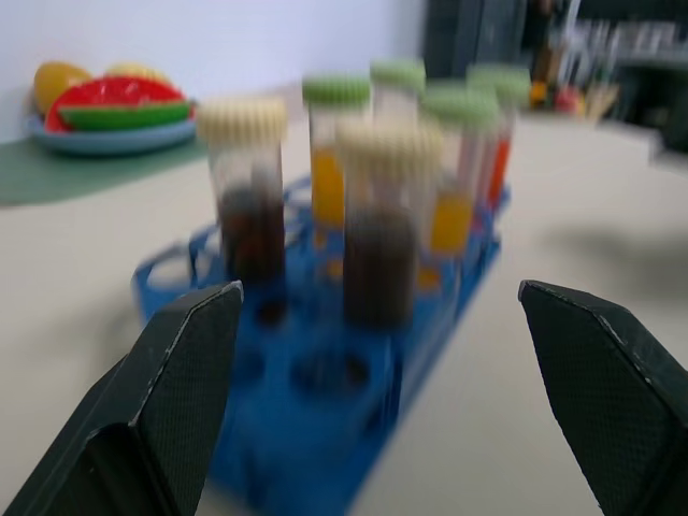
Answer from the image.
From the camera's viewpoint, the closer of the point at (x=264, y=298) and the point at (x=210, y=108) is the point at (x=210, y=108).
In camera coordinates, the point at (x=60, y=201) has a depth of 37 cm.
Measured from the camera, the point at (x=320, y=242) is 22 cm away.
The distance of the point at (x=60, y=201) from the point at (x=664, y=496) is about 44 cm.
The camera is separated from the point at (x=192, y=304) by 8 cm.
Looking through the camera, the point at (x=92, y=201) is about 37 cm away.
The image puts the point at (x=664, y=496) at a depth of 6 cm.
